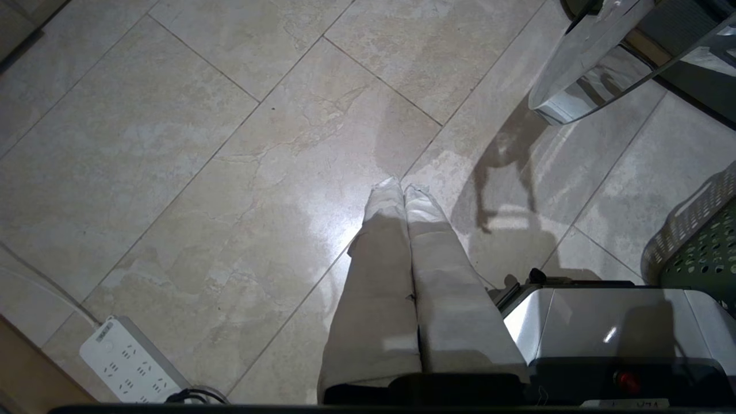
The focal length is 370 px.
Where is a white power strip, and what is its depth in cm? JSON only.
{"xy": [129, 364], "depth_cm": 73.2}
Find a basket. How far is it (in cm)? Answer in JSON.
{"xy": [701, 252], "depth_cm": 66.8}
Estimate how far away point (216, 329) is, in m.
0.756
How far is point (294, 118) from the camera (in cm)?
80.9
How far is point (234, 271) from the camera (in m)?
0.771
